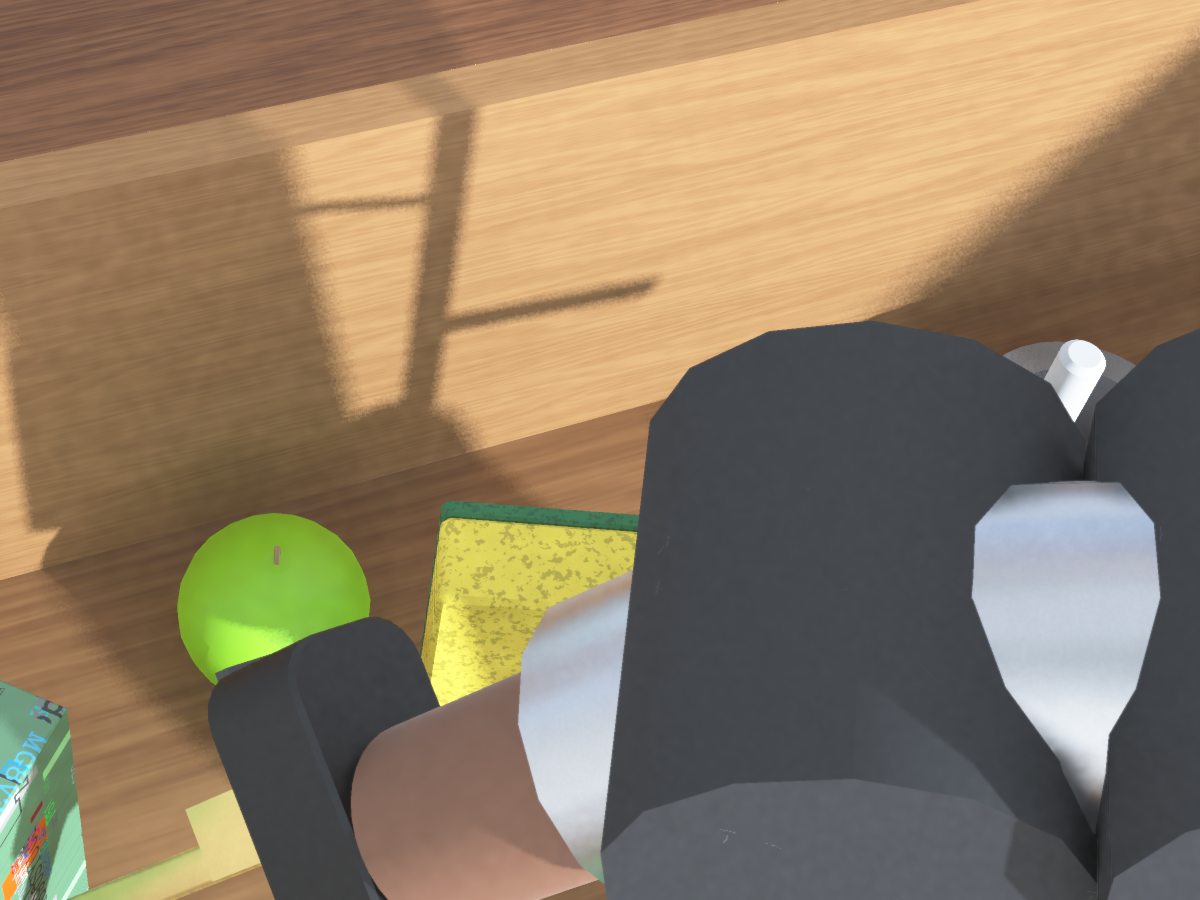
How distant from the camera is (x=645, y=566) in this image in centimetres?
49.4

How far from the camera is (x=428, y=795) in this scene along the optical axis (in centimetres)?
54.3

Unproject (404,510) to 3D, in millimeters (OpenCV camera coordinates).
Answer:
(-86, 27, 936)

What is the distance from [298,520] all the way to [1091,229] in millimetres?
422

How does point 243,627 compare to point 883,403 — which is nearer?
point 883,403

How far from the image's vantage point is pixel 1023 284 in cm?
104.5

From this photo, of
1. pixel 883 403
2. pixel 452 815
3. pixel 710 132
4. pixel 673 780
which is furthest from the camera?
pixel 710 132

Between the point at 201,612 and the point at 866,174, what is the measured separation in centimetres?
33.3

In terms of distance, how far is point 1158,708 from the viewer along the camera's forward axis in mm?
421

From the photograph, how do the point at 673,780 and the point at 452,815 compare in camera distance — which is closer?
the point at 673,780

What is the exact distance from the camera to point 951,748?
16.81 inches

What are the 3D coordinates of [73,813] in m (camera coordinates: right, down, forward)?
(-0.171, 0.118, 0.689)

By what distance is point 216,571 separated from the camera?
829mm

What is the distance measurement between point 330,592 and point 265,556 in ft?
0.10

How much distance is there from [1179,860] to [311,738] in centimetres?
24.5

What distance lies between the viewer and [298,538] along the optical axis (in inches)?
33.03

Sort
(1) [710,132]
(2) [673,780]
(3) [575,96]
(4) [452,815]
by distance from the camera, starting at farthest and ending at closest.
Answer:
1. (1) [710,132]
2. (3) [575,96]
3. (4) [452,815]
4. (2) [673,780]

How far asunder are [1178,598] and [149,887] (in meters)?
0.34

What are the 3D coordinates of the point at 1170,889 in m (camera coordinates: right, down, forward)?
(0.113, 0.087, 0.419)

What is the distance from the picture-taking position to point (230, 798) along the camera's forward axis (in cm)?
60.8

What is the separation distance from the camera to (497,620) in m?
0.67

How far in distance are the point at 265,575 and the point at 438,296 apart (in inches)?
5.14

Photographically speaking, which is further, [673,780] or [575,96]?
[575,96]
